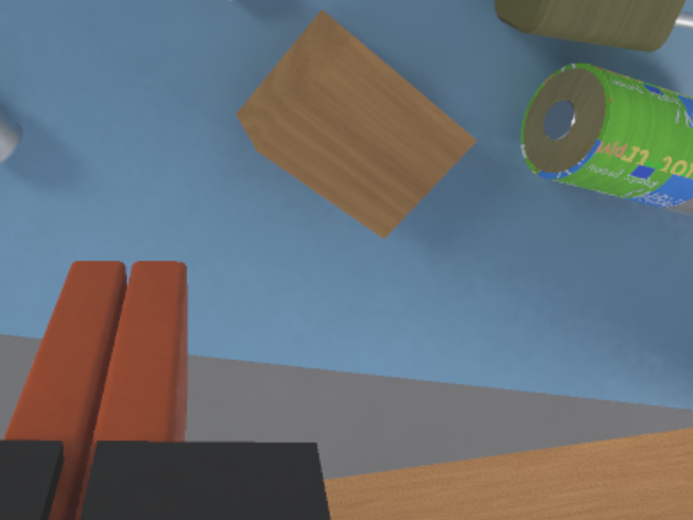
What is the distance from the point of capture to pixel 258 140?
19.5 centimetres

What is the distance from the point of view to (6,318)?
221 mm

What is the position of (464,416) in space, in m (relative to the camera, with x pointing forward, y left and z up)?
(0.316, -0.044, -0.059)

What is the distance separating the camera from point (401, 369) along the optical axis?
28.7cm

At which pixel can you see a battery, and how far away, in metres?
[644,143], 0.222 metres

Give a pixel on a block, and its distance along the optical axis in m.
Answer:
(351, 127), 0.199 m

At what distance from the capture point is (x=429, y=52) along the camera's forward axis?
22.2 cm

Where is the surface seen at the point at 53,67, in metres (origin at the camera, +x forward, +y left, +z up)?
(0.187, 0.074, 0.049)

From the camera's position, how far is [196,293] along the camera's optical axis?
240 millimetres

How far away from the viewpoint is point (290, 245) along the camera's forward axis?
0.794 ft

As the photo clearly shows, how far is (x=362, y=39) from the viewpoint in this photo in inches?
8.38

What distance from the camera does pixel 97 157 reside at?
20.4 centimetres
